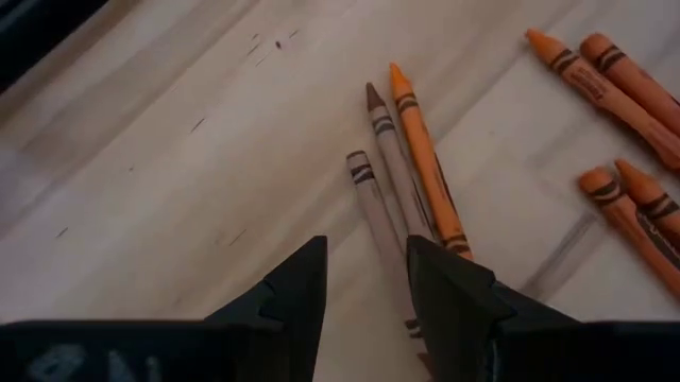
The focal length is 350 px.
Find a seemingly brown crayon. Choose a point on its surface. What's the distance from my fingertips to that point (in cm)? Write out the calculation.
Where the fingertips would meet: at (374, 254), depth ≈ 11.0 cm
Seemingly brown crayon: at (610, 59), depth ≈ 13.7 cm
Ahead = object depth - fingertip depth = 13.7 - 11.0 = 2.7 cm
Right of the fingertips ≈ 9.8 cm
Down from the fingertips ≈ -7.3 cm
Total distance = √(ahead² + right² + down²) = √(2.7² + 9.8² + (-7.3)²) = 12.5 cm
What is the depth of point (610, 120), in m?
0.137
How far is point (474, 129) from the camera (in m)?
0.142
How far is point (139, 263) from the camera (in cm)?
14.4
